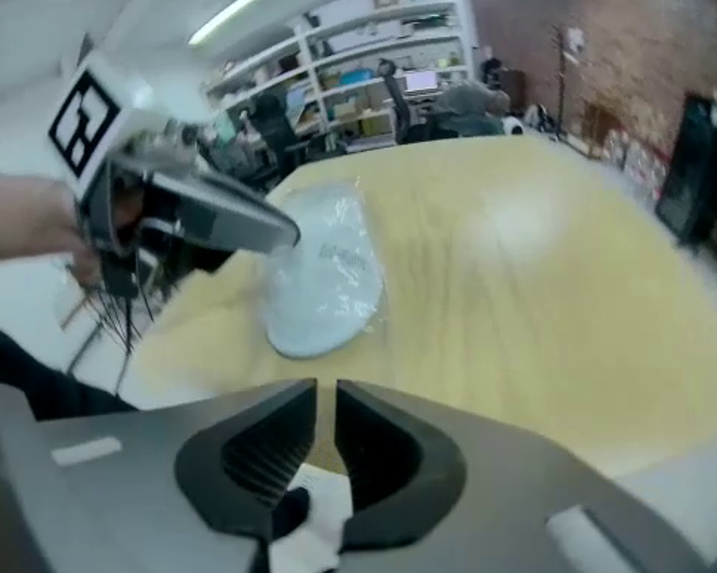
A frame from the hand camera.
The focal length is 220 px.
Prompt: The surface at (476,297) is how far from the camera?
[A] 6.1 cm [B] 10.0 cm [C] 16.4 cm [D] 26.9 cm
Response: C

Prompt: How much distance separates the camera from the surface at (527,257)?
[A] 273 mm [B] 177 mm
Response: B

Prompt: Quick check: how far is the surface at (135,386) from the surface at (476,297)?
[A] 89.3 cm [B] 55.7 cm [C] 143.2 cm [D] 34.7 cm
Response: D

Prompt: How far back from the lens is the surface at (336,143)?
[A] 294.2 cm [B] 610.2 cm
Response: A

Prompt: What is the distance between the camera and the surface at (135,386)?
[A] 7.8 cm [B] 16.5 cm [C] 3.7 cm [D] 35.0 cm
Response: B

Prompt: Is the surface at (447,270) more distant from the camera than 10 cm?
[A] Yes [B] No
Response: A

